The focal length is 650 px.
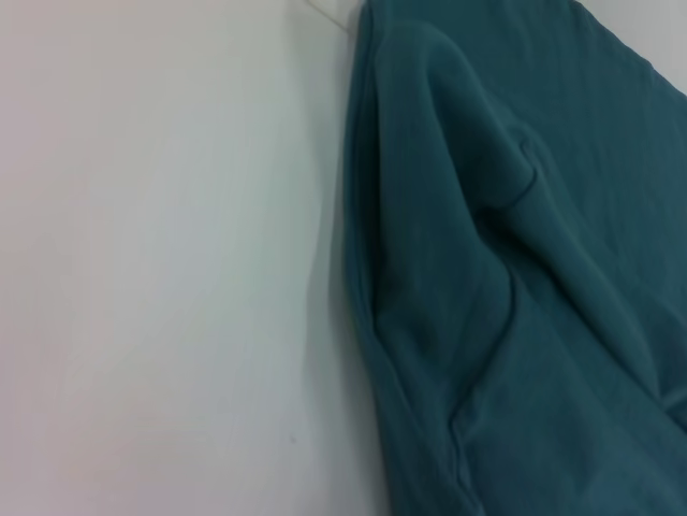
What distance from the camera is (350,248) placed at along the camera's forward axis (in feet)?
0.760

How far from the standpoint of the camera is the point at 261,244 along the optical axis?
21.3cm

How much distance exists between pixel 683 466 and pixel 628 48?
300 mm

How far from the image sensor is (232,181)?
8.52 inches

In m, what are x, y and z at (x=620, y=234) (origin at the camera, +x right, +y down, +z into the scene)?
(0.155, -0.015, 0.360)

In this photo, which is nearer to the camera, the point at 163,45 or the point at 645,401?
the point at 163,45

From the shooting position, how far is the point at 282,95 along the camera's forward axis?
0.247m

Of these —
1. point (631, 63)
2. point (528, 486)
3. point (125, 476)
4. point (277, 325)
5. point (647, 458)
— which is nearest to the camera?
point (125, 476)

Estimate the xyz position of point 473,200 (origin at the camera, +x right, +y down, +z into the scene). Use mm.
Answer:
(53, -24, 251)

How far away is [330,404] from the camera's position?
0.205m

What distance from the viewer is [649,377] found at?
31.8cm

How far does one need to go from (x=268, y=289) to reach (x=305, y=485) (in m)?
0.060

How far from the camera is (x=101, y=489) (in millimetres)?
157

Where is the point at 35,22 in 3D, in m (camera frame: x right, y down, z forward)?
(-0.088, -0.071, 0.195)

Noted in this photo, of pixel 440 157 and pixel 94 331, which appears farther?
pixel 440 157

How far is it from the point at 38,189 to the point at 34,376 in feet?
0.166

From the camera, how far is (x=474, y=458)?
8.90 inches

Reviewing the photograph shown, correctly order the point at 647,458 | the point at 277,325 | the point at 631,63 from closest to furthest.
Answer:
1. the point at 277,325
2. the point at 647,458
3. the point at 631,63

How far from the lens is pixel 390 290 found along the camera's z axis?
8.95 inches

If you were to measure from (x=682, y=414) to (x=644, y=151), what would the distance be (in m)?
0.179

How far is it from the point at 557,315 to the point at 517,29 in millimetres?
190

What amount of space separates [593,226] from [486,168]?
0.126m

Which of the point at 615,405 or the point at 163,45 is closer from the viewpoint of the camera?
the point at 163,45
